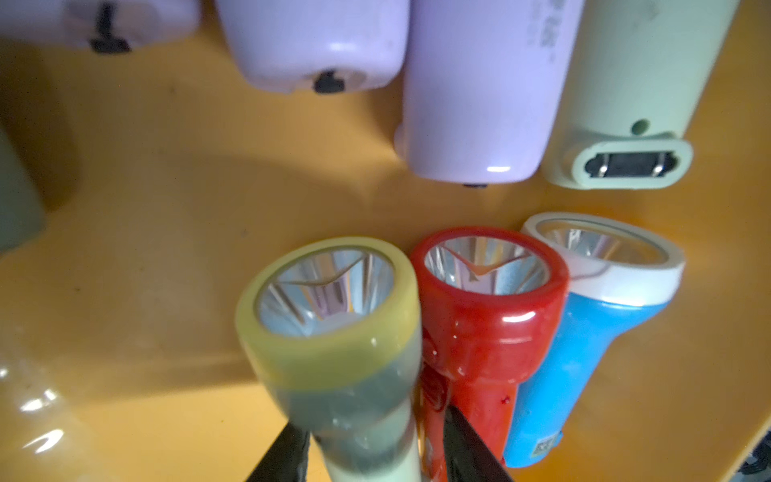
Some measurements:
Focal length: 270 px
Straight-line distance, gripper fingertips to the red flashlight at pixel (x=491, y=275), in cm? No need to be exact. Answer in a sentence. The gap between the jaw tips and the red flashlight at pixel (x=491, y=275) is about 6 cm.
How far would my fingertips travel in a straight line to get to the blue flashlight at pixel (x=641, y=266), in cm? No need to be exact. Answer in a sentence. Measured from the fingertips, the blue flashlight at pixel (x=641, y=266) is 9 cm away.
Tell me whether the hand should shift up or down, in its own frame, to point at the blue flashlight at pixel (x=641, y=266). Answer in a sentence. For pointing at the blue flashlight at pixel (x=641, y=266), the required vertical shift in the gripper's own frame is up.
